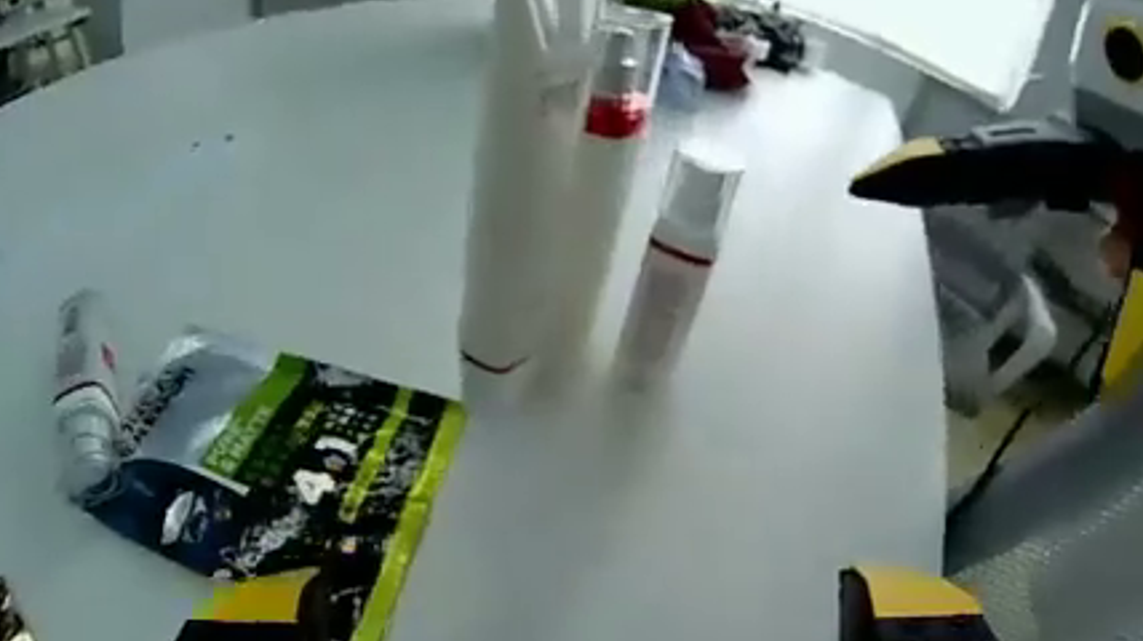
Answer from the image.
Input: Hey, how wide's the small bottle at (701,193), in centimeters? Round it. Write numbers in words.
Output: Three centimetres
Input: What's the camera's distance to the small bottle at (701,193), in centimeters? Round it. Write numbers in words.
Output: Twenty-one centimetres
